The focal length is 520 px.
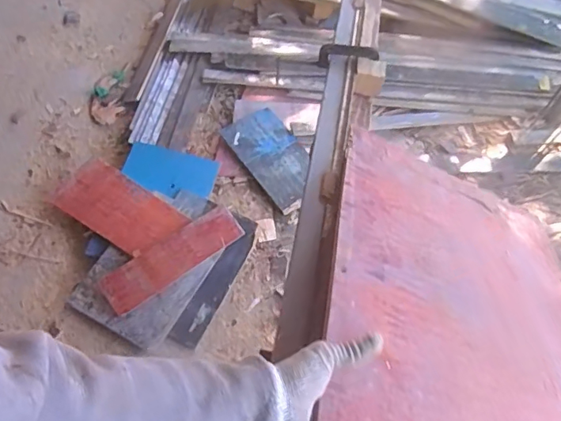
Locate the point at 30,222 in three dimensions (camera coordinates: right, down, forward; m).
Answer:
(-0.843, 0.041, 1.734)

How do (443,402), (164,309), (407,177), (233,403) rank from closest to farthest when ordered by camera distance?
(233,403), (443,402), (407,177), (164,309)

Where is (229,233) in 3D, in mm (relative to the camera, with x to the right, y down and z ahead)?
(-165, 74, 1687)

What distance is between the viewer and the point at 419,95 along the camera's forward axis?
85.04 inches

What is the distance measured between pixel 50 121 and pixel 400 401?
1.831m

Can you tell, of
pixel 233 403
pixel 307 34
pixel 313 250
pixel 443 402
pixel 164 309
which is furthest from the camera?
pixel 307 34

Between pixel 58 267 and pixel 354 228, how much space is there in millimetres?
1238

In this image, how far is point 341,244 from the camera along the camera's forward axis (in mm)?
723

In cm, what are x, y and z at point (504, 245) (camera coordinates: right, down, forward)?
(40.8, 6.4, 94.9)

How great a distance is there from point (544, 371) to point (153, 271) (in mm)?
1169

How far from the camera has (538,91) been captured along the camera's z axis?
83.64 inches

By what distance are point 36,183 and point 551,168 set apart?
1913 mm

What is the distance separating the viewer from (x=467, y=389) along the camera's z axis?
611mm

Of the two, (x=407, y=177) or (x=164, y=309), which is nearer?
(x=407, y=177)

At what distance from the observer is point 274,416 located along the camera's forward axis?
0.466 metres

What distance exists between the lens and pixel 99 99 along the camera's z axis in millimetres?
2073

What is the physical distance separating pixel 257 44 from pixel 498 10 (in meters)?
1.082

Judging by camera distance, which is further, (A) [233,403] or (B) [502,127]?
(B) [502,127]

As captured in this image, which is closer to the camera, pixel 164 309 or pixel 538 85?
pixel 164 309

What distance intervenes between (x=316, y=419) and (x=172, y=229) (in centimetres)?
128.8

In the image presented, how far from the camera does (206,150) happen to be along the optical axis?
1.993 m

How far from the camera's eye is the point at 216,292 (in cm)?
163.3

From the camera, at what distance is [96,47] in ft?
7.483
